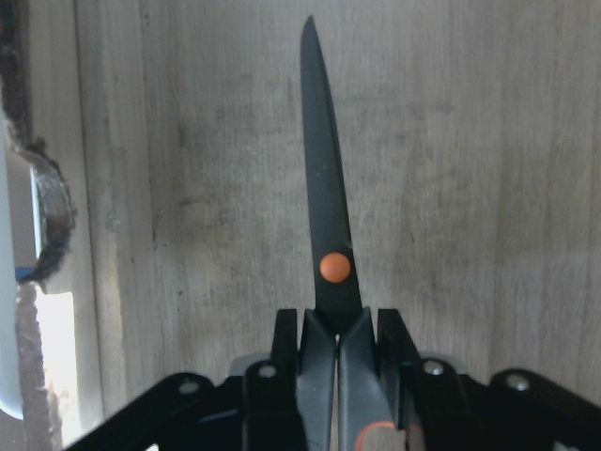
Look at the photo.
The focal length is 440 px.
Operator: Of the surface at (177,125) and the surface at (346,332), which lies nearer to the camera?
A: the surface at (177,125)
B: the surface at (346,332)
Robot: B: the surface at (346,332)
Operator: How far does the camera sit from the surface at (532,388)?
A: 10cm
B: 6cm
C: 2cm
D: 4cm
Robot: A: 10cm
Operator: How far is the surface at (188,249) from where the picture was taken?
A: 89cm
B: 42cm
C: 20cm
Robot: C: 20cm
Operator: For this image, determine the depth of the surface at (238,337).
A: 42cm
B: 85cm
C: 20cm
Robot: C: 20cm
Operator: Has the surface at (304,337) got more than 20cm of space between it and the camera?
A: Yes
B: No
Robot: B: No
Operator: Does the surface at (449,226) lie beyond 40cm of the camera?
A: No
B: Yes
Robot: A: No
